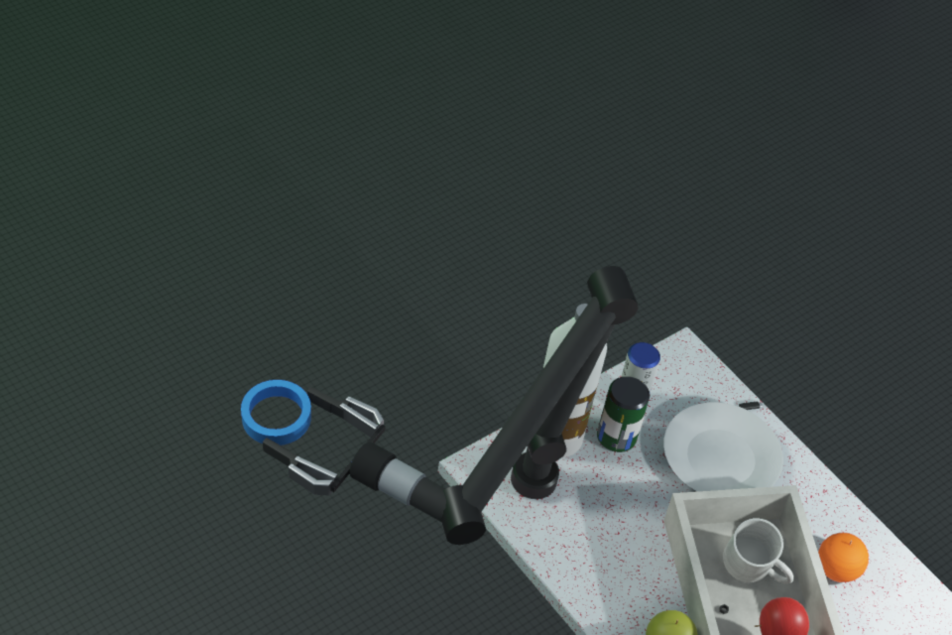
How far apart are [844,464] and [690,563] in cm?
118.8

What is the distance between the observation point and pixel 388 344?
390.4 centimetres

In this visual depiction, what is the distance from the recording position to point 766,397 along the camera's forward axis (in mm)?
3927

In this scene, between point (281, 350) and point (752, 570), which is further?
point (281, 350)

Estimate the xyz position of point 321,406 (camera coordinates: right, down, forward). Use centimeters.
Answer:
(-22.1, 12.7, 262.1)

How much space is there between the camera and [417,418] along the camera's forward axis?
3.786 m

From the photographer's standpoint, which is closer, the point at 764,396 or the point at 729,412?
the point at 729,412

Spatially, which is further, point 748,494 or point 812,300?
point 812,300

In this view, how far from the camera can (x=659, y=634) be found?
2.661 meters

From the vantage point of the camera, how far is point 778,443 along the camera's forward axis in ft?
9.725

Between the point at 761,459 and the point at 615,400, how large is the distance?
28.1 centimetres

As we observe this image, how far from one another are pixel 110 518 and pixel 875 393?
164.6 cm

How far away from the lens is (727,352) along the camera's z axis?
3996mm

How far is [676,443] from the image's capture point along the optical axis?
295.3 cm

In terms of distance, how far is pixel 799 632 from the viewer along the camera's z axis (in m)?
2.651

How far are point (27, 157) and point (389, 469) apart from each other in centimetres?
193.7

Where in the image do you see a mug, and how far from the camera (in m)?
(756, 553), 2.822 m

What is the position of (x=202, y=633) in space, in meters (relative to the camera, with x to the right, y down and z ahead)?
(-0.509, 0.589, 3.407)

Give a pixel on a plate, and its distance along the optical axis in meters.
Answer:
[722,448], 2.966 meters
